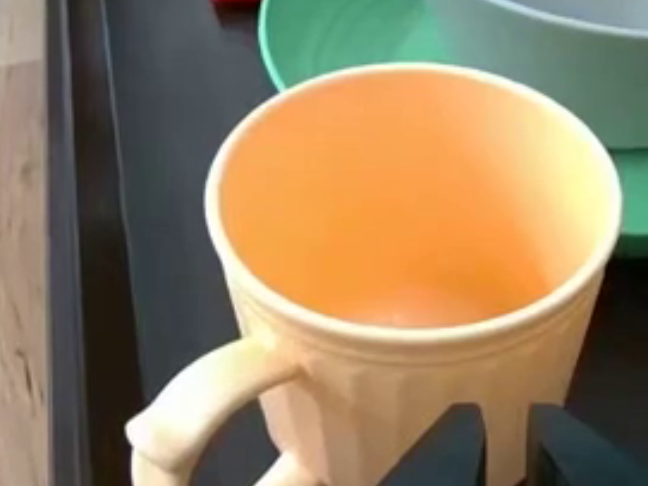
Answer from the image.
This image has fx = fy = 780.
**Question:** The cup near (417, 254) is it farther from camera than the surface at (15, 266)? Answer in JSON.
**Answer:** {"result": false}

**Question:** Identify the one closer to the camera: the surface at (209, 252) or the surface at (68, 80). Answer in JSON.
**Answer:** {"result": "surface at (209, 252)"}

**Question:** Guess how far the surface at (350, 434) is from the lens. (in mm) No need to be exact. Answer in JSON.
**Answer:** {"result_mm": 163}

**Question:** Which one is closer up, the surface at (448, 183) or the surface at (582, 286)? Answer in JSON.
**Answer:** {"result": "surface at (582, 286)"}

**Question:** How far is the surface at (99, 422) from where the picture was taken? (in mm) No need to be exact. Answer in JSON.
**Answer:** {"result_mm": 224}

